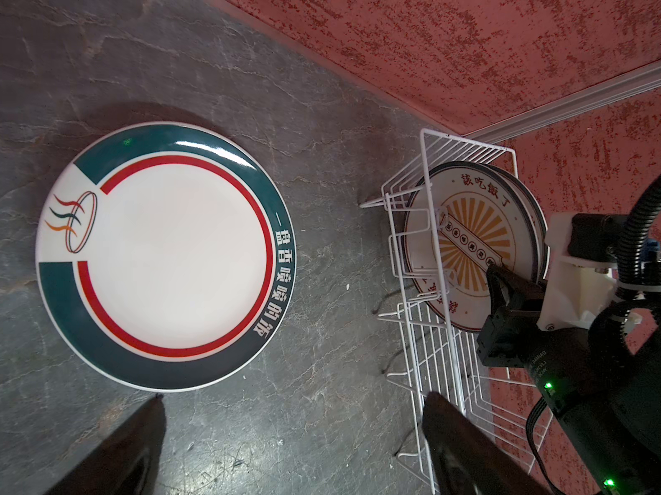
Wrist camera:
If I wanted my jaws lined up with the plate at (164, 241), how far would I slide sideways?
a) left by 0.105 m
b) right by 0.105 m
a)
gripper pushed 0.1 m where it points... still short of the plate at (164, 241)?
a) Yes
b) No
a)
